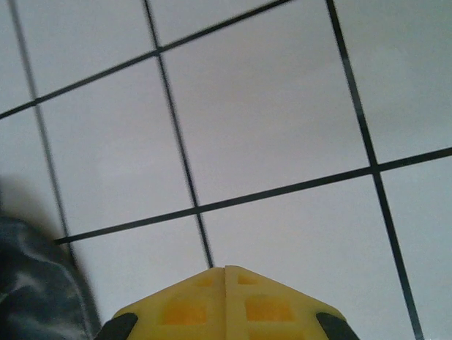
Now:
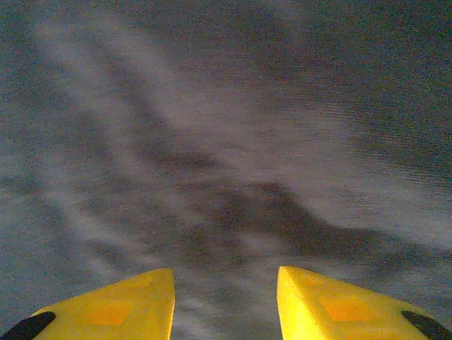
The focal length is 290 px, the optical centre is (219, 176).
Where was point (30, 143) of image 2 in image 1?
out of view
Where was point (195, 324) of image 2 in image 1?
out of view
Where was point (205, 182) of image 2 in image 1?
out of view
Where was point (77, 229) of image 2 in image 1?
out of view
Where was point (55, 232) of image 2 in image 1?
out of view
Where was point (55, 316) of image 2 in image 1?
on the gripper
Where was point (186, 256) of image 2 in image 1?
out of view
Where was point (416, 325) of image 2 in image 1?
on the gripper
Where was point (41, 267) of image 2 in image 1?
out of view
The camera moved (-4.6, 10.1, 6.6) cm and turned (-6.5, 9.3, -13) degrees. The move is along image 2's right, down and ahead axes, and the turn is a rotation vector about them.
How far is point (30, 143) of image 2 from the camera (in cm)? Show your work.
In image 1: out of view, so can't triangulate
Estimated depth ≈ 12.4 cm
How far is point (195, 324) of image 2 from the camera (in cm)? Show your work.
In image 1: out of view, so can't triangulate
Estimated depth ≈ 12.4 cm
